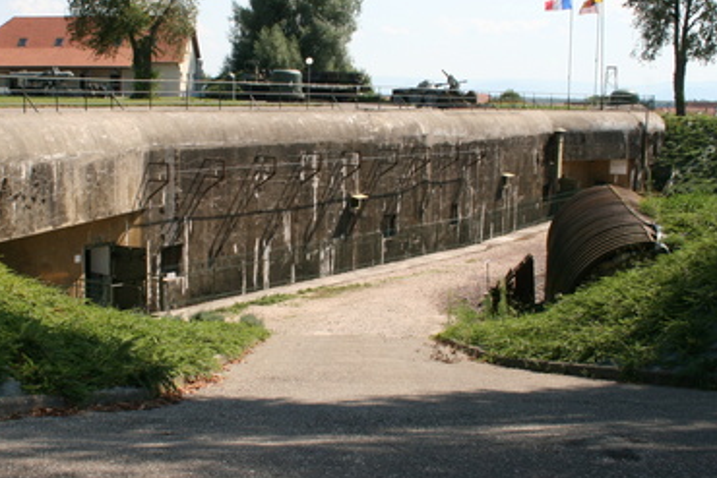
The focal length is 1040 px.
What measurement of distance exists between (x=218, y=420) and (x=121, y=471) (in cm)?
264

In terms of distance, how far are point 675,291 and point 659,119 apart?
3403 cm

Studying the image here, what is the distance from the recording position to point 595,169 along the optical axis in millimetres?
43136

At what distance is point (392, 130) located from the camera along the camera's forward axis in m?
28.1

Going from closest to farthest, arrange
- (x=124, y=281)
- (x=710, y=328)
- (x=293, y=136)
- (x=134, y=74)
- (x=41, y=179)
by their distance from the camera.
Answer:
1. (x=710, y=328)
2. (x=41, y=179)
3. (x=124, y=281)
4. (x=293, y=136)
5. (x=134, y=74)

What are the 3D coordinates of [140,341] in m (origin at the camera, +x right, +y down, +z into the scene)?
(-2.51, 1.18, 11.78)

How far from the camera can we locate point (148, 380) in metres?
10.2

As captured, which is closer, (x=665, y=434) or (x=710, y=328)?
(x=665, y=434)

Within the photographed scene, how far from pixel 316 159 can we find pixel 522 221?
12616 millimetres

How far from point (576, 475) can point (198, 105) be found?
2412 centimetres

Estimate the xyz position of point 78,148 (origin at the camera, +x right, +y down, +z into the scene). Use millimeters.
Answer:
(-4789, -1561, 17392)

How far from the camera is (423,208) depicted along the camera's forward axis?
29.6 meters

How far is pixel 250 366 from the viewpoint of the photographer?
13.0 metres

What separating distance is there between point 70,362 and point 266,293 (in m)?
13.1

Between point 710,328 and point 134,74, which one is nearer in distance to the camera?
point 710,328

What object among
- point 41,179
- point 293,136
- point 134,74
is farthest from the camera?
point 134,74

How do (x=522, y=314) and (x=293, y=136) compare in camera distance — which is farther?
(x=293, y=136)

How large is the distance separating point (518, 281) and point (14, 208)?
953 centimetres

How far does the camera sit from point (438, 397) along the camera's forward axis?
34.5 ft

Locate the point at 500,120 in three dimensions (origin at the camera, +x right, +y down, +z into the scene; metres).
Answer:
(4.67, -3.91, 34.83)

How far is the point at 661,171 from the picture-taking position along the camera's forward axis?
45.2 meters

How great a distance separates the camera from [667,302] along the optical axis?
44.0 feet

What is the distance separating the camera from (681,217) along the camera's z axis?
60.3ft
